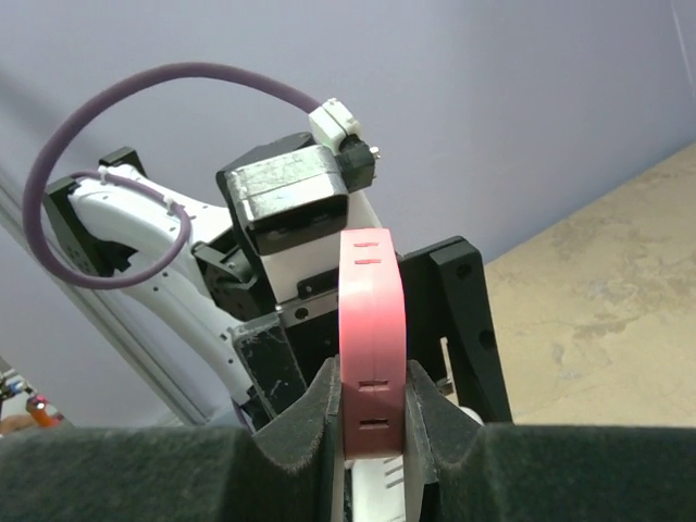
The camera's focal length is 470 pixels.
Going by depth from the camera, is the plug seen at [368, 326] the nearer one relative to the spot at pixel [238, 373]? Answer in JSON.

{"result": true}

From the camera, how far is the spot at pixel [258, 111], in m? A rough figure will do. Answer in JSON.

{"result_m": 0.72}

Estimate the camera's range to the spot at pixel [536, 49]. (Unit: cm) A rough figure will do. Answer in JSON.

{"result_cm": 73}

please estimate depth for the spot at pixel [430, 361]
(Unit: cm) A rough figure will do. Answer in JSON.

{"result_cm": 22}

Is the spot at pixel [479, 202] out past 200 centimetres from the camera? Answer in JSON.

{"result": false}

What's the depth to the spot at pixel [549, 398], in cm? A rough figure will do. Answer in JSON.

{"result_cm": 48}

